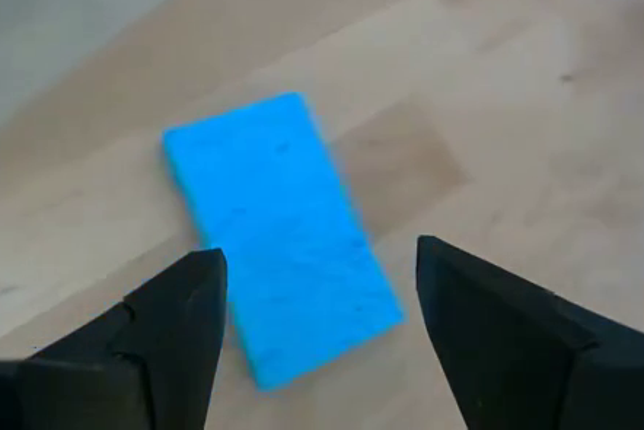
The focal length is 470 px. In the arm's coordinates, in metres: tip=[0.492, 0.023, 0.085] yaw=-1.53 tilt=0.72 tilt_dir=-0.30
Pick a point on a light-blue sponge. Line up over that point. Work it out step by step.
Light-blue sponge: pixel (309, 293)
Spot straight below the gripper: (250, 281)
Gap right in the image ≈ 0.023 m
Gap up in the image ≈ -0.004 m
Image right, in the arm's axes = (cos(yaw), sin(yaw)) = (cos(-1.53), sin(-1.53)) = (0.041, -0.999)
Image up, in the arm's axes = (-sin(yaw), cos(yaw)) = (0.999, 0.041)
Move = gap right * image right + gap up * image up = 0.023 * (0.041, -0.999) + (-0.004) * (0.999, 0.041) = (-0.003, -0.023) m
New position = tip + move = (0.492, 0.023) + (-0.003, -0.023) = (0.489, 0.000) m
Length of the move = sqrt((-0.003)^2 + (-0.023)^2) = 0.023 m
Already lined up (within 0.02 m)? 0.023 >= 0.02, so no
